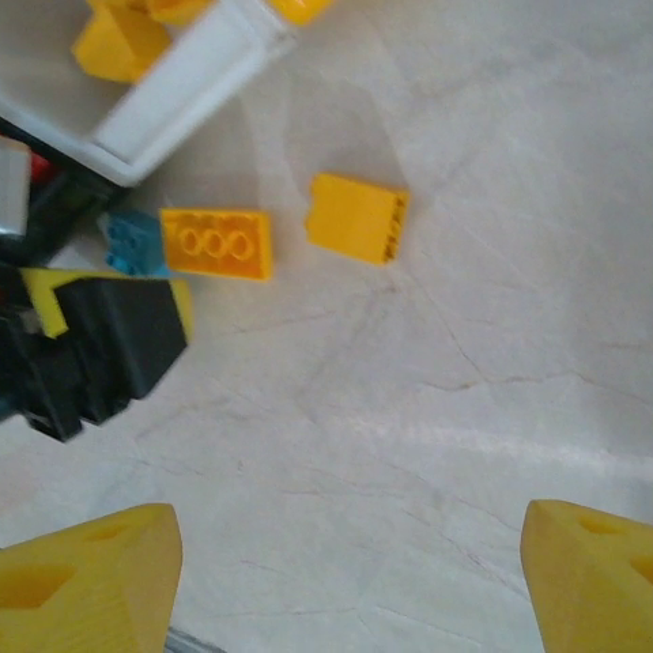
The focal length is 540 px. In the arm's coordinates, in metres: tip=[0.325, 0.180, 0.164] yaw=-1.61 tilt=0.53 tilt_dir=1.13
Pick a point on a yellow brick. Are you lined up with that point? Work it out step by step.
Yellow brick: pixel (357, 216)
Where the gripper would land: (519, 328)
Offset right in the picture ≈ -0.067 m
Offset up in the picture ≈ 0.045 m
Picture right, in the arm's axes = (cos(yaw), sin(yaw)) = (cos(-1.61), sin(-1.61)) = (-0.039, -0.999)
Picture up, in the arm's axes = (-sin(yaw), cos(yaw)) = (0.999, -0.039)
Move = offset right × picture right + offset up × picture up = -0.067 × (-0.039, -0.999) + 0.045 × (0.999, -0.039) = (0.048, 0.065) m
Goal = tip + move = (0.325, 0.180) + (0.048, 0.065) = (0.373, 0.245) m
Distance to move = √(0.048² + 0.065²) = 0.081 m
Lined up (within 0.02 m)? 0.081 ≥ 0.02, so no
